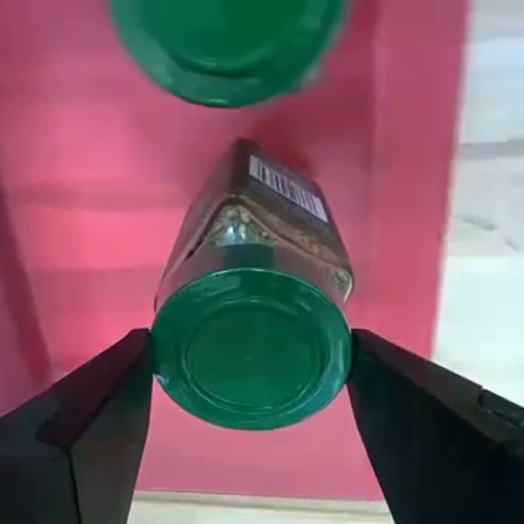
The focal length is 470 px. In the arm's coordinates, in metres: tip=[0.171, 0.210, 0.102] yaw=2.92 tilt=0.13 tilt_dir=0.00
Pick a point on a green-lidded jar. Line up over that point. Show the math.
Green-lidded jar: pixel (230, 51)
Going straight down, the gripper lands at: (251, 348)
Error right in the picture ≈ -0.006 m
Error up in the picture ≈ 0.063 m
Picture right, in the arm's axes = (cos(yaw), sin(yaw)) = (cos(2.92), sin(2.92)) = (-0.976, 0.220)
Picture up, in the arm's axes = (-sin(yaw), cos(yaw)) = (-0.220, -0.976)
Move = error right × picture right + error up × picture up = -0.006 × (-0.976, 0.220) + 0.063 × (-0.220, -0.976) = (-0.008, -0.063) m
Goal = tip + move = (0.171, 0.210) + (-0.008, -0.063) = (0.163, 0.147) m
Distance to move = √((-0.008)² + (-0.063)²) = 0.064 m
Lined up before moving (within 0.02 m)? 0.064 ≥ 0.02, so no
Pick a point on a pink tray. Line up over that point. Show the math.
Pink tray: pixel (15, 133)
Going straight down, the gripper lands at: (251, 348)
Error right in the picture ≈ -0.111 m
Error up in the picture ≈ 0.037 m
Picture right, in the arm's axes = (cos(yaw), sin(yaw)) = (cos(2.92), sin(2.92)) = (-0.976, 0.220)
Picture up, in the arm's axes = (-sin(yaw), cos(yaw)) = (-0.220, -0.976)
Move = error right × picture right + error up × picture up = -0.111 × (-0.976, 0.220) + 0.037 × (-0.220, -0.976) = (0.100, -0.061) m
Goal = tip + move = (0.171, 0.210) + (0.100, -0.061) = (0.271, 0.149) m
Distance to move = √(0.100² + (-0.061)²) = 0.117 m
Lined up before moving (within 0.02 m)? 0.117 ≥ 0.02, so no
